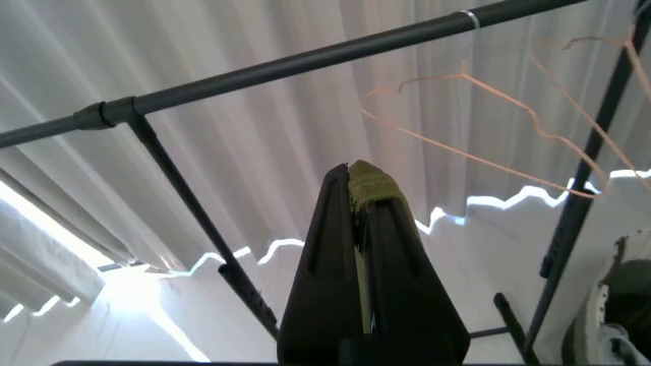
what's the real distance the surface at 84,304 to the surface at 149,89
4.2 ft
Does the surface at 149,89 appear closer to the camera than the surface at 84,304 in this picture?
yes
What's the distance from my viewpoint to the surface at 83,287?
5.4 ft
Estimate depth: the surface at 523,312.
3.9 ft
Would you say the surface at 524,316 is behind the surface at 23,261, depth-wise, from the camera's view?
no
